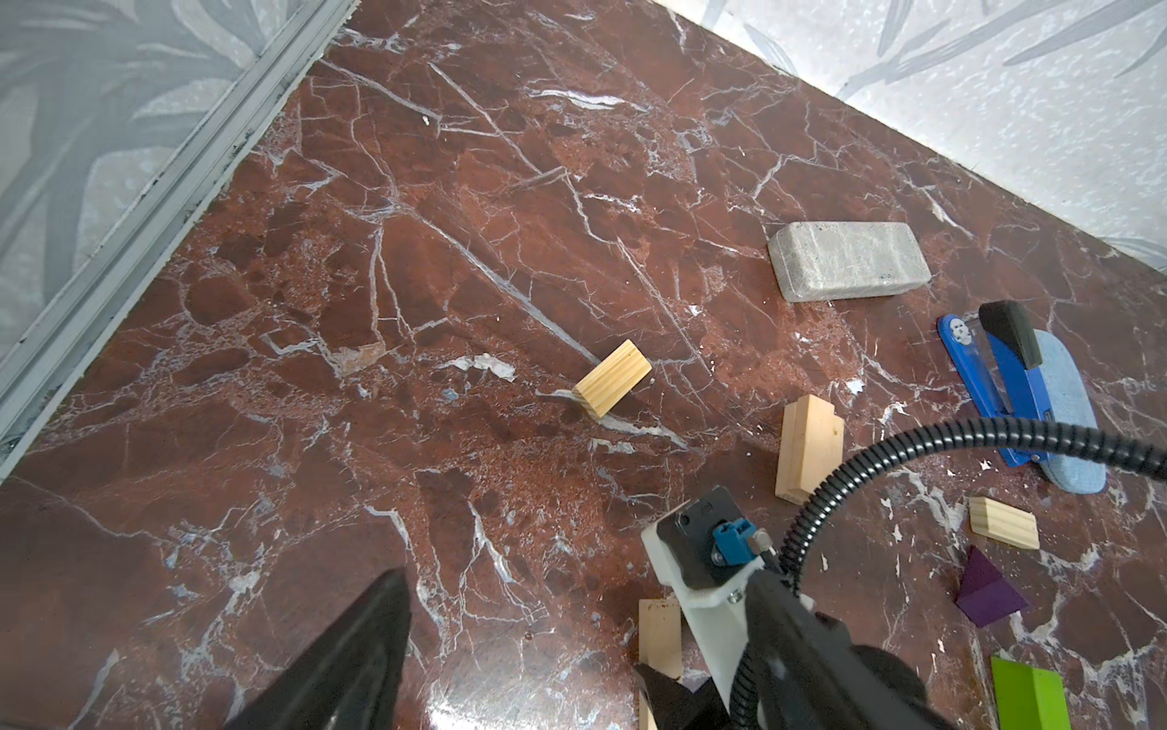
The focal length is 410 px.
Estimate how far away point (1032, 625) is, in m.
0.364
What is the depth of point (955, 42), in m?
0.480
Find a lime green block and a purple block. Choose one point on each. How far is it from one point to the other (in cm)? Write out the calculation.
Lime green block: at (1029, 695), depth ≈ 31.4 cm
Purple block: at (988, 590), depth ≈ 33.9 cm
Difference across the image ≈ 6.3 cm
Depth difference = 33.9 - 31.4 = 2.5 cm
Straight-line distance = sqrt(difference across the image^2 + depth difference^2) = sqrt(6.3^2 + 2.5^2) = 6.8 cm
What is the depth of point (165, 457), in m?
0.240
